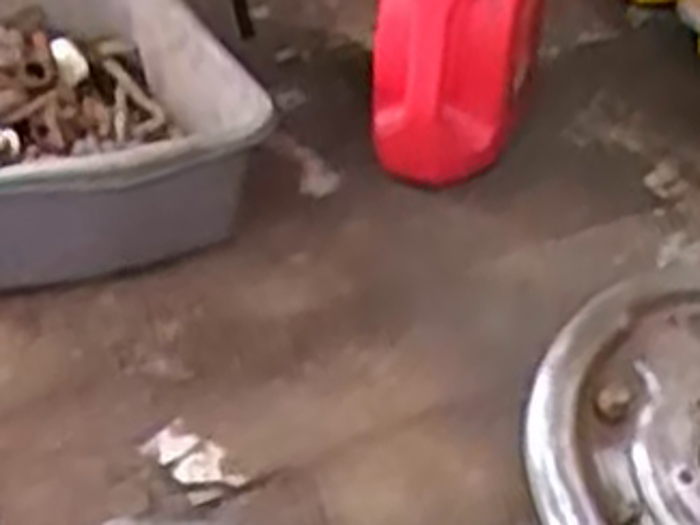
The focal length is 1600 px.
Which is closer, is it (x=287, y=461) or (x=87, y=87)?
(x=287, y=461)

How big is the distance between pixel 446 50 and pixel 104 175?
0.870 feet

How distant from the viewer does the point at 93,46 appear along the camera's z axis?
1216 millimetres

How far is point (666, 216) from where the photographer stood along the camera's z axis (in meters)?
1.178

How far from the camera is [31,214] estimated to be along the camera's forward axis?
1028 mm

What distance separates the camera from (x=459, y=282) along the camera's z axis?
1.127 m

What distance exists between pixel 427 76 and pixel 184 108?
173 mm

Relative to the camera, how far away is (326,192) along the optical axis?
118.2cm

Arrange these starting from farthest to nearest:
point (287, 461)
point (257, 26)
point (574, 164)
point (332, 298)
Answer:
point (257, 26), point (574, 164), point (332, 298), point (287, 461)

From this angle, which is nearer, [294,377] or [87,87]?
[294,377]

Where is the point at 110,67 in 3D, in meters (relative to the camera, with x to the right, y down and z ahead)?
(-0.176, -0.144, 1.196)

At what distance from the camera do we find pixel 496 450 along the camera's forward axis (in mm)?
1011

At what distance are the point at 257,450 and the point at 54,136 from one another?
261 millimetres

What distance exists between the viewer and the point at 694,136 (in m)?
1.328

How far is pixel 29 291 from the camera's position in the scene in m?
1.072

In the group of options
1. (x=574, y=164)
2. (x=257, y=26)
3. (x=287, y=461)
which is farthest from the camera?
(x=257, y=26)

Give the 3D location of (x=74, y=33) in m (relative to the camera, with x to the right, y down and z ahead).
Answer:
(-0.205, -0.171, 1.209)

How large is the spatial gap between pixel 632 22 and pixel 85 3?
476 millimetres

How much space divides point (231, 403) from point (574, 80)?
469 millimetres

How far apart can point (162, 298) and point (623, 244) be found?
13.34 inches

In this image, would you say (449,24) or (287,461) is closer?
(287,461)

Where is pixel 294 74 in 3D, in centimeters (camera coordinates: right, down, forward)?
(-4.4, -14.9, 127.3)

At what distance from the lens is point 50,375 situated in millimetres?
1037
